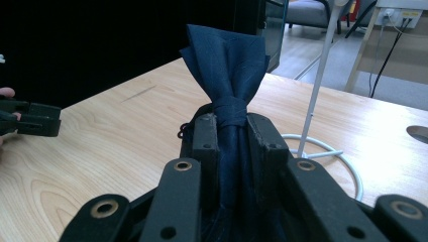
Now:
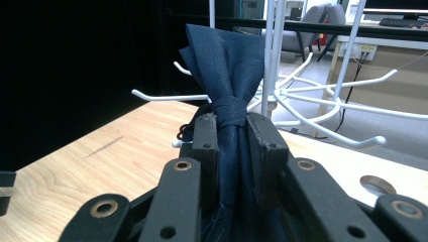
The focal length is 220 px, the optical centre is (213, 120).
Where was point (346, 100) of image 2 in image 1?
[379, 73]
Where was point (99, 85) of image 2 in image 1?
[124, 51]
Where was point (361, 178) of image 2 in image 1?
[408, 129]
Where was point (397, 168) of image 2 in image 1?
out of view
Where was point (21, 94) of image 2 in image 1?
[53, 56]
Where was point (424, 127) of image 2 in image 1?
out of view
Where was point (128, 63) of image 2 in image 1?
[152, 30]
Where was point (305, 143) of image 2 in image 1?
[341, 96]
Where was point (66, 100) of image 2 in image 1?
[93, 65]
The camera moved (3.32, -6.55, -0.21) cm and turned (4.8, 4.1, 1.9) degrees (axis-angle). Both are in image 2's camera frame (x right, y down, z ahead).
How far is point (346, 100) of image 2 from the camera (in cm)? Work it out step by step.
Same point in image 1: (379, 73)
Lens distortion: small
Corrected for the turn = (379, 73) rotated by (-4.8, -4.1, -1.9) degrees = (352, 89)
Shift in y = 89 - 100 = -11 px
Pixels from centre = 89 - 120 = -31 px
Depth = (focal length * move down - pixels from centre * move ahead) / shift = (220 * (-6.55) - (-31) * (-0.21)) / (-11) = (-1441 - 6.51) / (-11) = -1447.51 / (-11) = 131.6 cm
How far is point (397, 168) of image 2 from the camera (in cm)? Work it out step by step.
Same point in image 1: out of view, so can't triangulate
Estimated depth ≈ 38.7 cm
